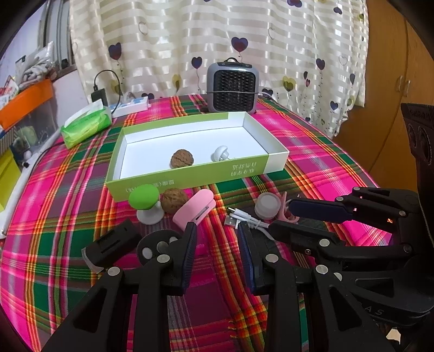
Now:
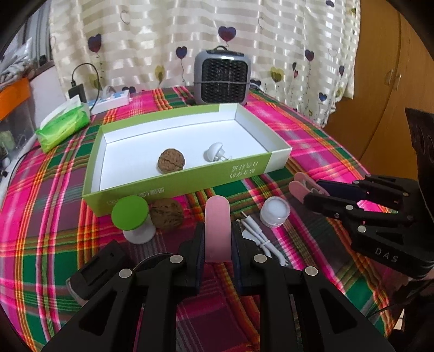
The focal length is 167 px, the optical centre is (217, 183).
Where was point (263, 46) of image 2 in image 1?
[274, 56]
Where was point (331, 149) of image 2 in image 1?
[334, 155]
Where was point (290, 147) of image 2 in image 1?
[288, 151]
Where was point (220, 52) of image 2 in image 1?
[230, 64]
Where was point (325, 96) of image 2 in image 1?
[336, 105]
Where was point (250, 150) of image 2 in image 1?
[251, 153]
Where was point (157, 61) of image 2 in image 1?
[174, 70]
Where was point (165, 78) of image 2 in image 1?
[182, 87]
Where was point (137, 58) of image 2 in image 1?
[156, 66]
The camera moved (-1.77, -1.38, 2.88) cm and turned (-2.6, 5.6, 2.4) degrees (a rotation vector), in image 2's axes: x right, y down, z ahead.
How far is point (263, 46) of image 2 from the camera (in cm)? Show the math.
Match in image 1: (274, 56)
Lens distortion: too large to triangulate
Estimated depth ≈ 43.8 cm
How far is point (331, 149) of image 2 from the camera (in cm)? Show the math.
Match in image 1: (334, 155)
Lens distortion: too large to triangulate
Estimated depth ≈ 27.9 cm
